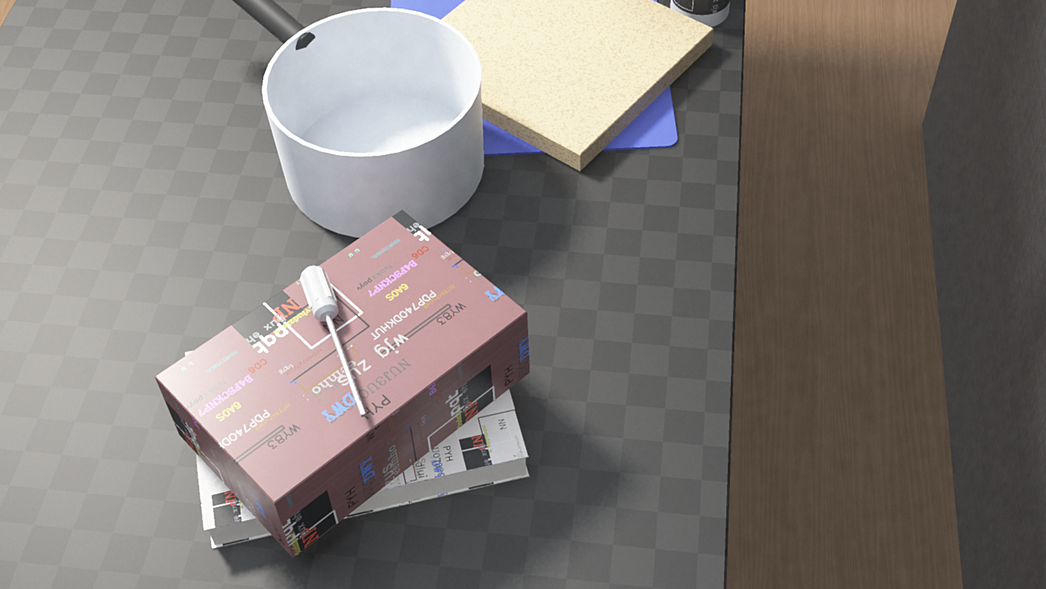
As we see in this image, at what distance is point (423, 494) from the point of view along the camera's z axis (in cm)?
90.3

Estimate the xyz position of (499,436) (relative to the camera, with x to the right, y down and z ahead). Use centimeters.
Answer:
(-1.6, 9.7, 90.6)

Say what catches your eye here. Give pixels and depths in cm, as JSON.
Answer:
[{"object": "screwdriver", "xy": [326, 312], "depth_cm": 87.2}]

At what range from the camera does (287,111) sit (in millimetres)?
1088

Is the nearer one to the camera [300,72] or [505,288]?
[505,288]

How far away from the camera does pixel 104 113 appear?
115.8 centimetres

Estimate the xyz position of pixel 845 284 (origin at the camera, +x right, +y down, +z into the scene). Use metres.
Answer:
(0.462, -0.014, 1.903)

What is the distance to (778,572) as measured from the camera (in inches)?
63.92

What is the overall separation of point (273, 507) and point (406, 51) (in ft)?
1.497

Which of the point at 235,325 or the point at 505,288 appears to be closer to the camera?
the point at 235,325

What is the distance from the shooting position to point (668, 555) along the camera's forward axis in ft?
2.870

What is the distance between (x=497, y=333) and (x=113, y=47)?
1.817 feet

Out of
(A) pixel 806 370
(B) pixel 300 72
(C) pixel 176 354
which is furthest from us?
(A) pixel 806 370

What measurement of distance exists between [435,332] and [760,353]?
1033 mm

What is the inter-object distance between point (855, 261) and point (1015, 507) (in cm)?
59.4

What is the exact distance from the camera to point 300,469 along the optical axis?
812 mm

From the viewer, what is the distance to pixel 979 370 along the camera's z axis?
5.277 ft

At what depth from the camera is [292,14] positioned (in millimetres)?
1235
